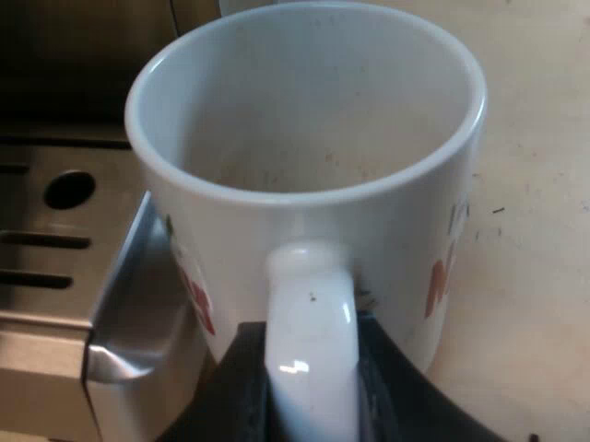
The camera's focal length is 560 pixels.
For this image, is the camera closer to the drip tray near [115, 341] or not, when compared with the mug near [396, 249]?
No.
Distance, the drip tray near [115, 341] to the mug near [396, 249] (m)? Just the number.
0.097
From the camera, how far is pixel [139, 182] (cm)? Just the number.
21.1
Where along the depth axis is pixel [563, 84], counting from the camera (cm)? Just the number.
32.0
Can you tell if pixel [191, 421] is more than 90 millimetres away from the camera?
No.
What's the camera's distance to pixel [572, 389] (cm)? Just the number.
21.3
